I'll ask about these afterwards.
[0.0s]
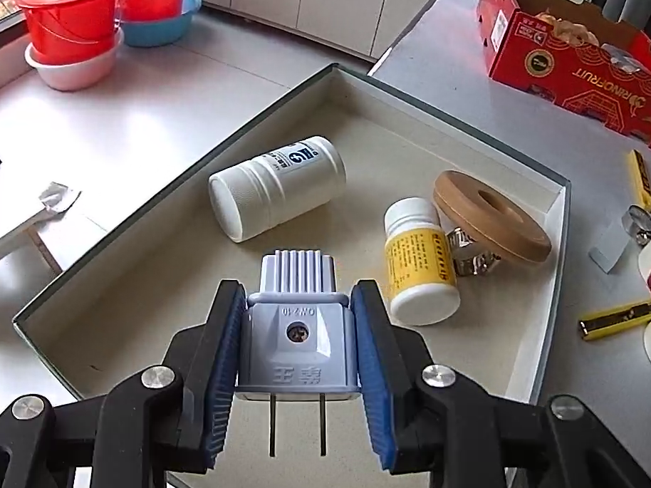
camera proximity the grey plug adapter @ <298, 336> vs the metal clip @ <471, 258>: grey plug adapter
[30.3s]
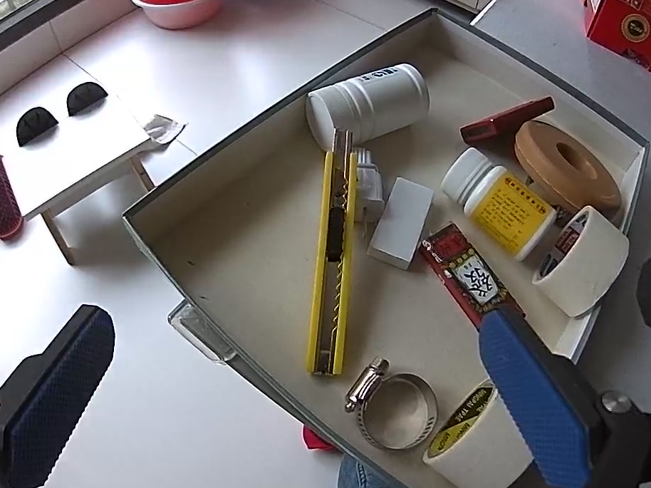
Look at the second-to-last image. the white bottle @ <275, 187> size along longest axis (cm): 7.5
